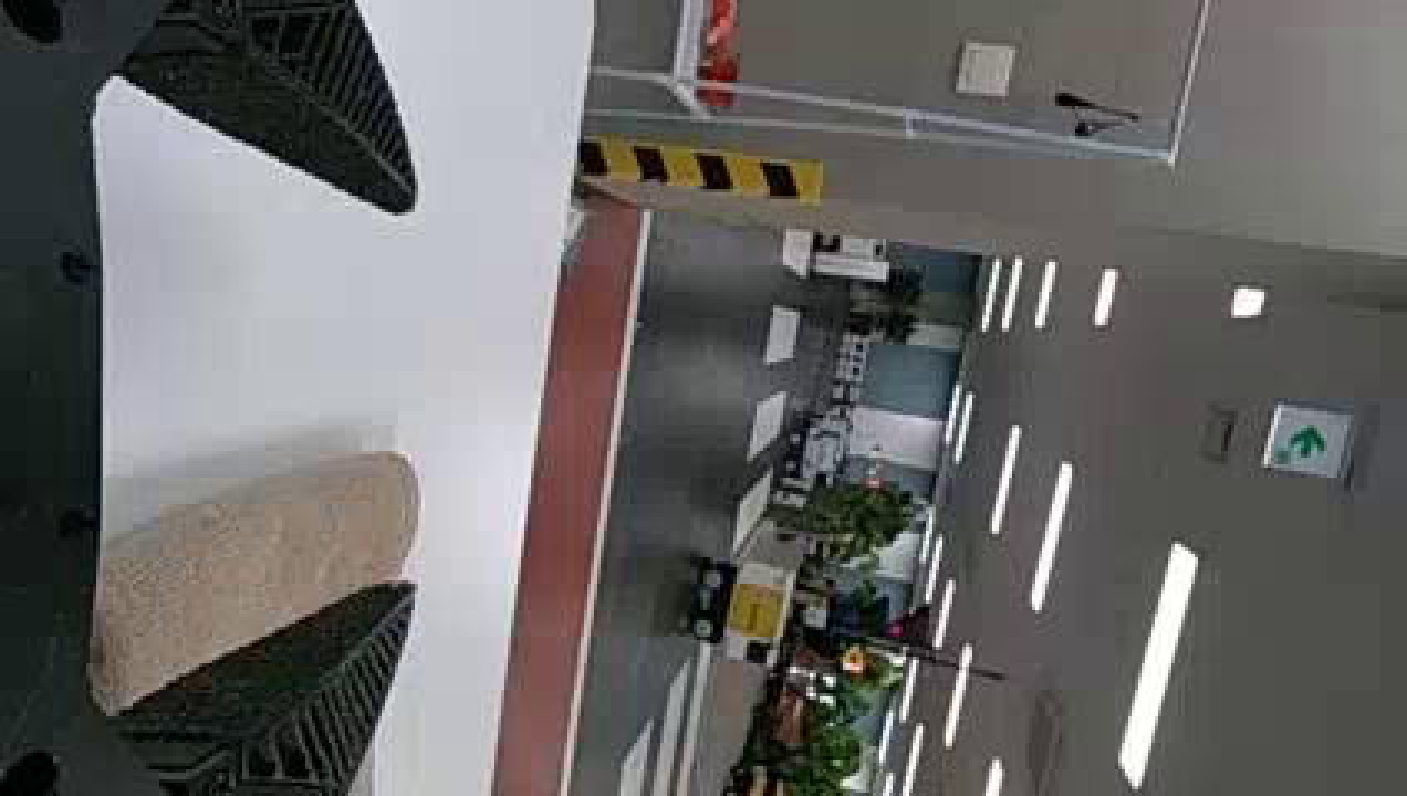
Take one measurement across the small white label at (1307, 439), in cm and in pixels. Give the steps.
True size ≈ 21.8 cm
Edge pixels: (1303, 471), (1313, 408)
Size in the image = √((1313 - 1303)² + (471 - 408)²) = 64 px
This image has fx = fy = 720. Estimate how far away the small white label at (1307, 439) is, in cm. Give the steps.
Depth = focal length × true size / size in the image = 720 × 21.8 / 64 = 245.2 cm
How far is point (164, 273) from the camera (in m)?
0.248
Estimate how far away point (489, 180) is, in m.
0.425
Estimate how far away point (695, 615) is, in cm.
551.6
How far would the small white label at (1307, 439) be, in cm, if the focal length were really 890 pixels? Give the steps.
Depth = focal length × true size / size in the image = 890 × 21.8 / 64 = 303.2 cm
